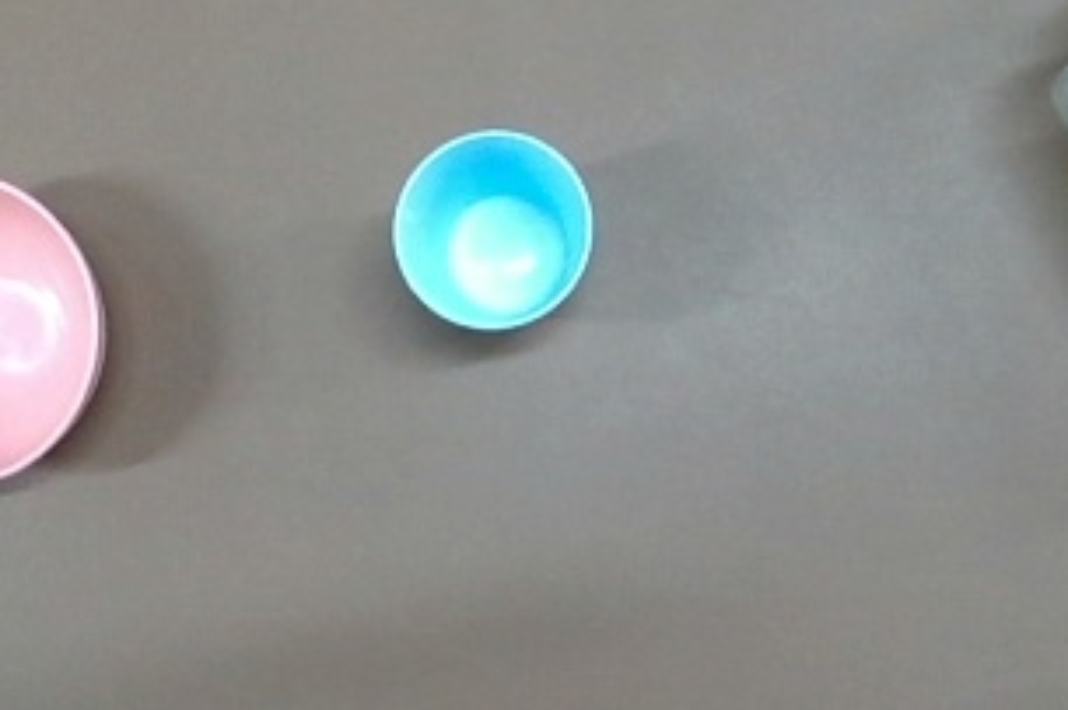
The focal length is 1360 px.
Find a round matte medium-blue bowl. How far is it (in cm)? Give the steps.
Pixel: (491, 218)
Edge pixels: (491, 131), (491, 330)
Size in pixels = 330 - 131 = 199 px
Actual size ≈ 8.4 cm
Depth = focal length * actual size / size in pixels = 1360 * 8.4 / 199 = 57.4 cm
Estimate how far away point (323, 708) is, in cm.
62.0
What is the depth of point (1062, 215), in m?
0.576
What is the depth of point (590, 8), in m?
0.595
